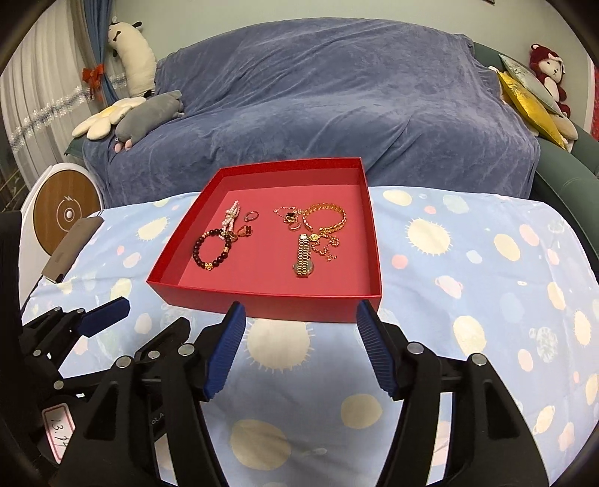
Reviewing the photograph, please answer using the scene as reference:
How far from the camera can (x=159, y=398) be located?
6.6 cm

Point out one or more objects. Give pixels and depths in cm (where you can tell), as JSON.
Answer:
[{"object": "dark bead bracelet", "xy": [210, 251]}, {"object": "gold bangle", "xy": [326, 218]}, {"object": "thin chain", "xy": [326, 247]}, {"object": "red box", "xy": [262, 301], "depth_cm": 19.4}, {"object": "gold watch", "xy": [304, 254], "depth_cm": 26.3}]

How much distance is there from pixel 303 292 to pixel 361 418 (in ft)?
0.456

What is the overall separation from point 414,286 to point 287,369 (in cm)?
15.5

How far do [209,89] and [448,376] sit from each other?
1.438 metres

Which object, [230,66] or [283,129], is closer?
[283,129]

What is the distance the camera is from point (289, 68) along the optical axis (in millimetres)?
868

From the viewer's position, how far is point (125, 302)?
5.88 inches

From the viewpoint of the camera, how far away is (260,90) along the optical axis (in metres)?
0.918

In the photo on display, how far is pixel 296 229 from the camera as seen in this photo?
0.303 metres

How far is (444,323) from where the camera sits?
0.615ft

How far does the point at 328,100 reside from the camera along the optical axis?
782mm

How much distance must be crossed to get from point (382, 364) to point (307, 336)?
14.0 cm

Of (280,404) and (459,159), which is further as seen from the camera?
(459,159)

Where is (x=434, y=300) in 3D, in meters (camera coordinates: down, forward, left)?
(0.060, 0.207, -0.141)

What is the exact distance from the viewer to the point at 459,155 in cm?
63.0

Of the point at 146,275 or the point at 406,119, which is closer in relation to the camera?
the point at 146,275

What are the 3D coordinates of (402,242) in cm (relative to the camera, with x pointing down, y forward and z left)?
(0.0, 26.9, -12.8)
